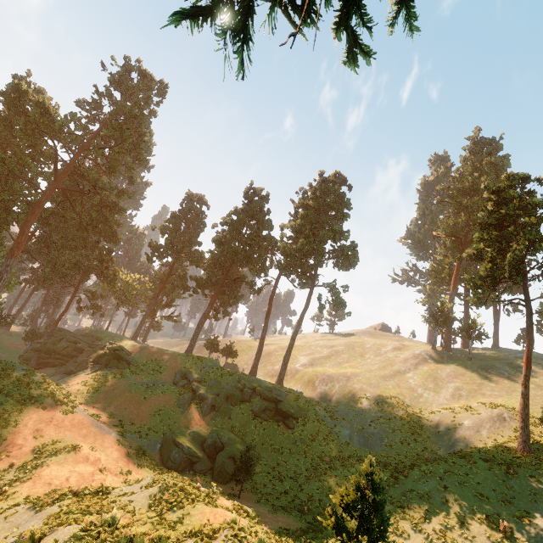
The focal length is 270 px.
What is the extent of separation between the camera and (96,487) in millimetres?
13852

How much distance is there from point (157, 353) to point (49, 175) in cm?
3681

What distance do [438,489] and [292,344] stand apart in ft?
79.0

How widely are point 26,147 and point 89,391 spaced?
136 feet

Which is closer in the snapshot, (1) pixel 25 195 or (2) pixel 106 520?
(2) pixel 106 520

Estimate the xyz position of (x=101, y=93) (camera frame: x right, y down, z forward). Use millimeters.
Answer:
(-28352, -29625, 45250)

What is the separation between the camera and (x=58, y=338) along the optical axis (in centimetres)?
4116

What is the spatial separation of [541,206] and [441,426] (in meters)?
22.2

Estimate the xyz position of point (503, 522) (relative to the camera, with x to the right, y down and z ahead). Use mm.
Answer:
(12800, 13830, 14977)

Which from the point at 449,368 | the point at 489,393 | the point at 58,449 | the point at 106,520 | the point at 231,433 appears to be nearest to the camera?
the point at 106,520

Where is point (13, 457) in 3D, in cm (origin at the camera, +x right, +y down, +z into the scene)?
(-1598, 1155, 1684)

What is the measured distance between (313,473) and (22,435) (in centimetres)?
2146

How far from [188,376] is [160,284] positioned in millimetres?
33853

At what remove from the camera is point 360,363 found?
46750mm

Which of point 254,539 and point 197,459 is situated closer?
point 254,539

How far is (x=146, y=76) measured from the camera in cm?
5019

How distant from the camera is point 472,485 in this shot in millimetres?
17500

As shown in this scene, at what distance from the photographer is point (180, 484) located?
13.4 metres

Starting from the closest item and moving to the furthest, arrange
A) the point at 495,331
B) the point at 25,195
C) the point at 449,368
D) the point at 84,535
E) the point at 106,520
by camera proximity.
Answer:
the point at 84,535
the point at 106,520
the point at 449,368
the point at 25,195
the point at 495,331

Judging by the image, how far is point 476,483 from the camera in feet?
57.6

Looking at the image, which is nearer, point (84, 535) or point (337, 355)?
point (84, 535)

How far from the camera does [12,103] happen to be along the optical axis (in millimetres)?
36250

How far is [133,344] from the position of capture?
40781 mm
